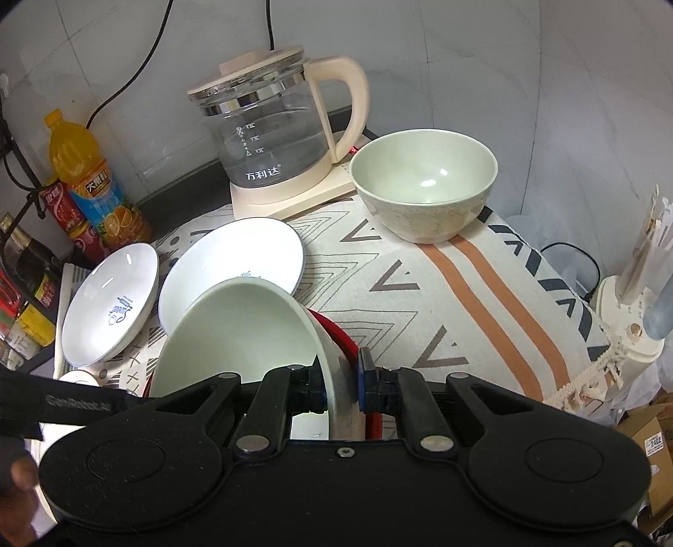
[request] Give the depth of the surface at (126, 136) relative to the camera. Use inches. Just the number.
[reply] 14.7
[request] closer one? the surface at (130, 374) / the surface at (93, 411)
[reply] surface at (93, 411)
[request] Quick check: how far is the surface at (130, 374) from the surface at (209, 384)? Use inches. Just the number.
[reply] 11.5
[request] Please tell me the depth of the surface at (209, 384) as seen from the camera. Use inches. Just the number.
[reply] 3.2
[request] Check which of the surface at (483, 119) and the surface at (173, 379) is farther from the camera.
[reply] surface at (483, 119)
